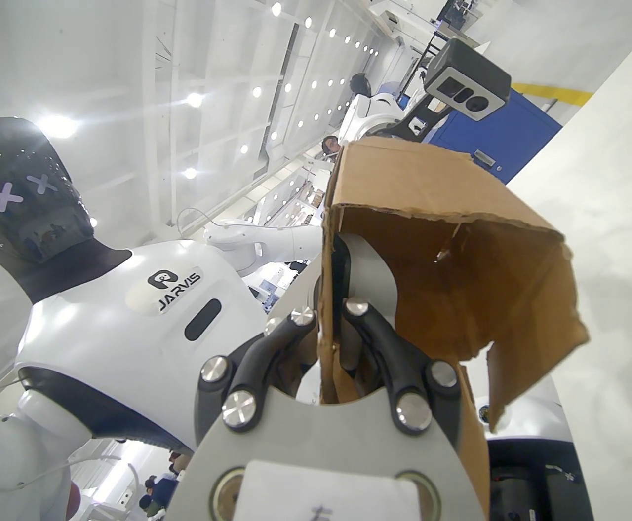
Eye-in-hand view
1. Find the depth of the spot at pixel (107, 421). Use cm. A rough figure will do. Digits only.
25
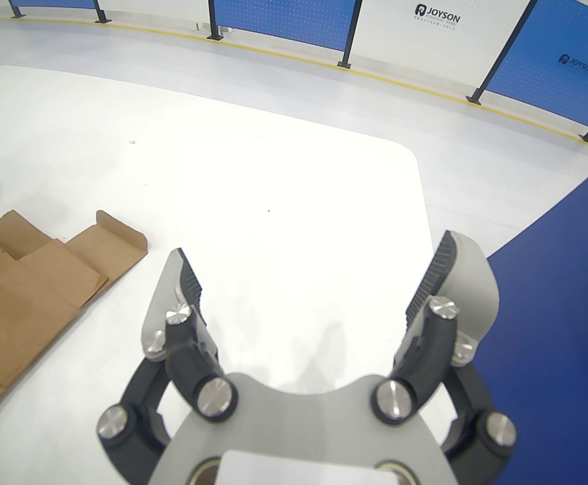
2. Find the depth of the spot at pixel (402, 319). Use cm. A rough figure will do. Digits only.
27
